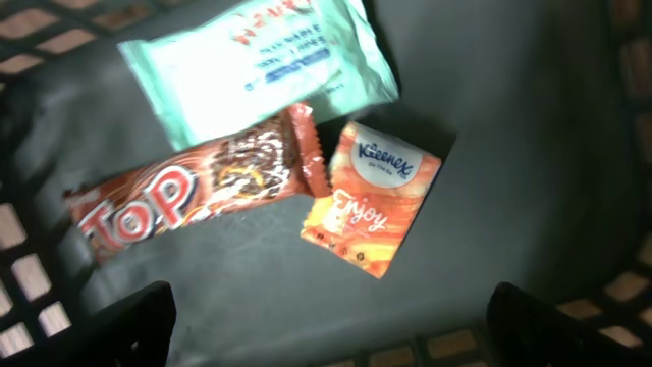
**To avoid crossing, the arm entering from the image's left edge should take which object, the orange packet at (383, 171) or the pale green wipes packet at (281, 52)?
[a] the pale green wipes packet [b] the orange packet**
[a]

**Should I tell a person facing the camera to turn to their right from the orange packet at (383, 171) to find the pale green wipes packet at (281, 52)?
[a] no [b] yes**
[b]

